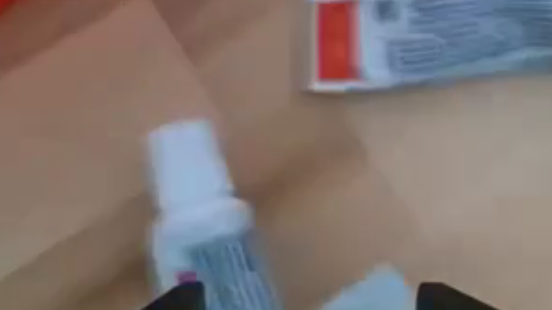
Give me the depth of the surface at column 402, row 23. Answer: 14.3 centimeters
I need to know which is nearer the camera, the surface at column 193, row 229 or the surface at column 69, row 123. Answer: The surface at column 193, row 229
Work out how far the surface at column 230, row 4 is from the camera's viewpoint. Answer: 15.1 centimeters
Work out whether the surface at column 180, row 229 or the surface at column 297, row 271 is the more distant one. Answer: The surface at column 297, row 271
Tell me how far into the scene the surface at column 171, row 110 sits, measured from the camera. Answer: 14.9 centimeters
